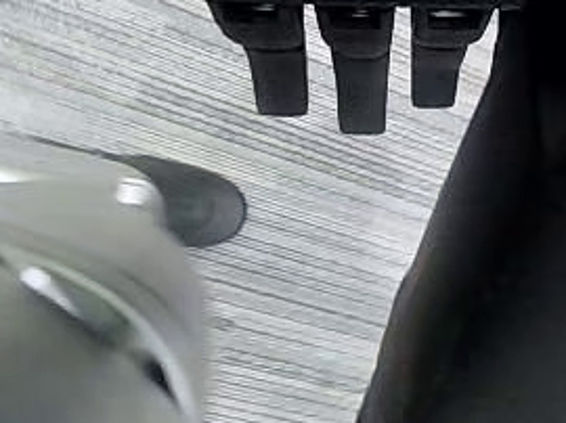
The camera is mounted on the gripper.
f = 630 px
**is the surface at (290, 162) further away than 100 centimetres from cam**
No

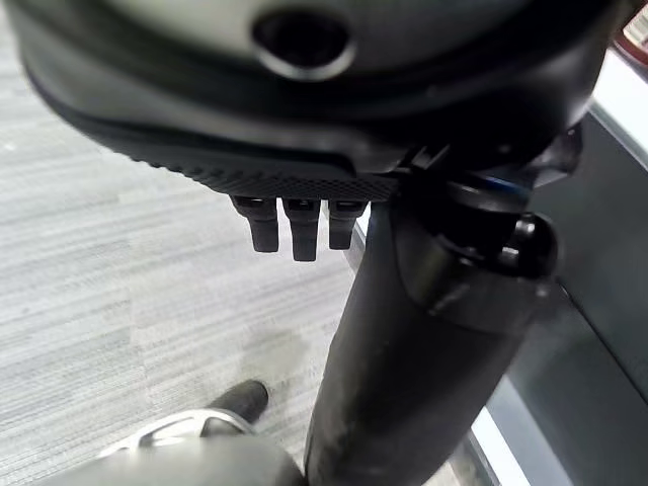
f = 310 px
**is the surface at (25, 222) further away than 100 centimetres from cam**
No

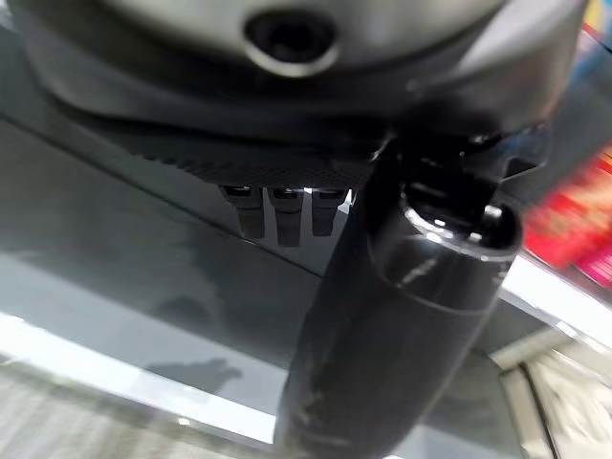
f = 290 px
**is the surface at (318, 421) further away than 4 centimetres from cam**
Yes

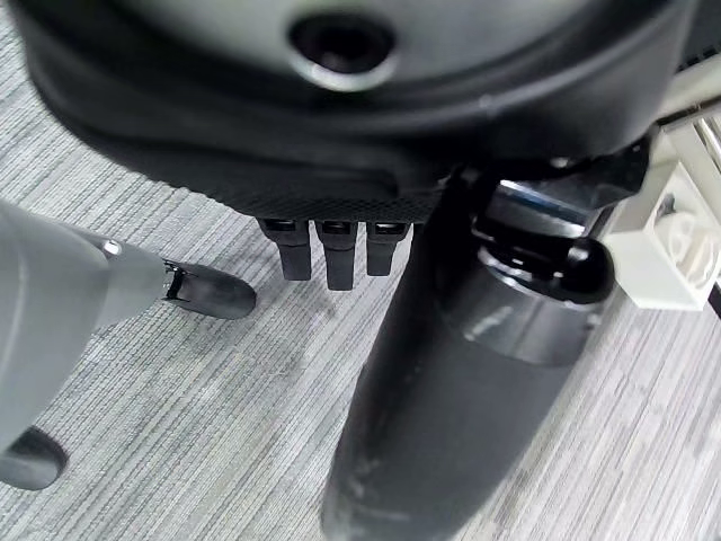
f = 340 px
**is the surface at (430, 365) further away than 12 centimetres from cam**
No

